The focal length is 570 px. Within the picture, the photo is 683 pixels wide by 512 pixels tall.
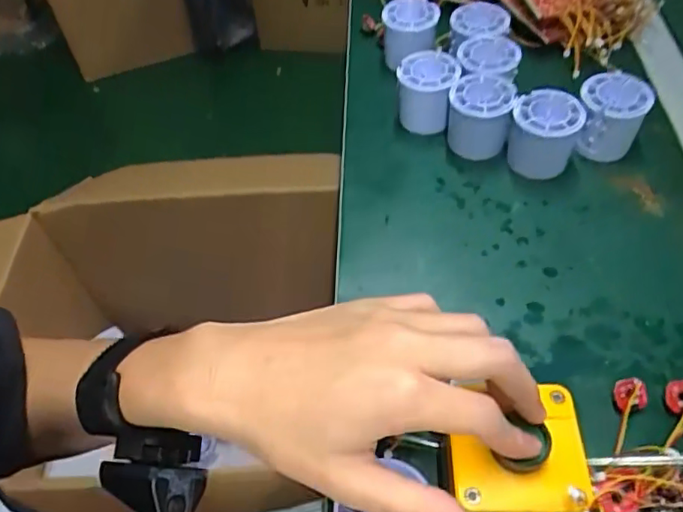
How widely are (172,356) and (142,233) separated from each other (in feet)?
2.673

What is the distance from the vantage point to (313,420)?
0.812ft

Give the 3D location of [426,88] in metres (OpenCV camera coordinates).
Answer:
(0.075, -0.148, 0.505)

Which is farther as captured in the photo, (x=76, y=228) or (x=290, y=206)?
(x=76, y=228)

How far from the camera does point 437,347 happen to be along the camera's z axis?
25.9 cm

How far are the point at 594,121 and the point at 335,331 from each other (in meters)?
0.326

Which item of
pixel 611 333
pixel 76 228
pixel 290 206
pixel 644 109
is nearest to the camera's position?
pixel 611 333

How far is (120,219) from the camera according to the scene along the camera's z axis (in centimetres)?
103.3

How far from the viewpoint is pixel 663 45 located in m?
0.597

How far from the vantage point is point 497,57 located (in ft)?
1.668

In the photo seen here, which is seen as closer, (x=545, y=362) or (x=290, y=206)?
(x=545, y=362)

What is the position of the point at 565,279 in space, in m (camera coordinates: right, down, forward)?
(0.170, 0.018, 0.433)

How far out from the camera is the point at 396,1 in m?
0.590

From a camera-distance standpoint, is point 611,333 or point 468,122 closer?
point 611,333

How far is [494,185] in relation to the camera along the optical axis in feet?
1.618

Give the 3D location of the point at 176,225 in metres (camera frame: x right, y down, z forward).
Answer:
(-0.294, -0.054, 1.013)

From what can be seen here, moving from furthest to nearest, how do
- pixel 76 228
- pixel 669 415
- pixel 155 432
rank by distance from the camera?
pixel 76 228 > pixel 669 415 > pixel 155 432

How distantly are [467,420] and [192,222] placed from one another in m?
0.818

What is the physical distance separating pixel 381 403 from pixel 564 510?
0.110m

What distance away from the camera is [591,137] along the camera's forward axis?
0.482m

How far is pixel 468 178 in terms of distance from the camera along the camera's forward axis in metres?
0.497

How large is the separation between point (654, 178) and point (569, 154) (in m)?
0.076

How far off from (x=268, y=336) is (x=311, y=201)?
0.656 m
